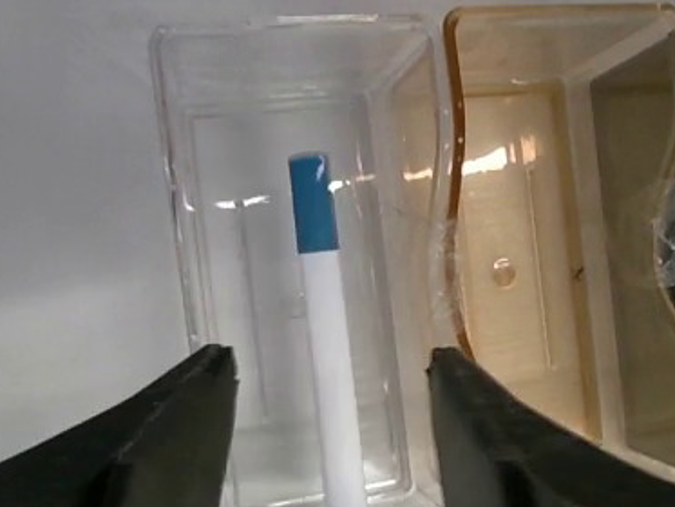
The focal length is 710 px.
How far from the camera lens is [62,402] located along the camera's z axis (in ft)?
0.760

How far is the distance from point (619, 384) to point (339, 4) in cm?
17.9

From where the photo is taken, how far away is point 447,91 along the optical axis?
200 millimetres

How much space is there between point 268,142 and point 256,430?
0.100 m

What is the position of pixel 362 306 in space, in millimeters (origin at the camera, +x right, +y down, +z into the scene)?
(9, 19, 251)

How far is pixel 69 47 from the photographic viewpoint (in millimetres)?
238

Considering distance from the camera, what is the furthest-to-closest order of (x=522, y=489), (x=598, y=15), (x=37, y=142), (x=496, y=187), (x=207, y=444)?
(x=496, y=187) > (x=37, y=142) > (x=598, y=15) > (x=207, y=444) > (x=522, y=489)

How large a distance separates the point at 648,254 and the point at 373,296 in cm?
9.6

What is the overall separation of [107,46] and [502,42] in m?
0.130

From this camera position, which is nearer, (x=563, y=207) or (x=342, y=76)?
(x=342, y=76)

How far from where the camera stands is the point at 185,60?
0.243 metres

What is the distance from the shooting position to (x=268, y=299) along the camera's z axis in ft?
0.803

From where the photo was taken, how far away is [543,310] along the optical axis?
271 millimetres

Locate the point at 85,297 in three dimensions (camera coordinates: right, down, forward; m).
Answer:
(-0.083, 0.015, 0.235)

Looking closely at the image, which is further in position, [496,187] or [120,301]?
[496,187]

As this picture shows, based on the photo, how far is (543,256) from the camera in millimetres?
272

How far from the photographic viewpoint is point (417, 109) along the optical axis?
0.730 ft

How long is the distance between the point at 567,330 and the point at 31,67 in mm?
213

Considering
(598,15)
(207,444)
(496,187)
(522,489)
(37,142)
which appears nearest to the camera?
(522,489)

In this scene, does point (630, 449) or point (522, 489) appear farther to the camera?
point (630, 449)

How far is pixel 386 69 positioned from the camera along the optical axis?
24.9 cm

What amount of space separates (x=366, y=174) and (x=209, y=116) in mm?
58

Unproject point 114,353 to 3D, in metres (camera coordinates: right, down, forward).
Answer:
(-0.074, 0.034, 0.236)
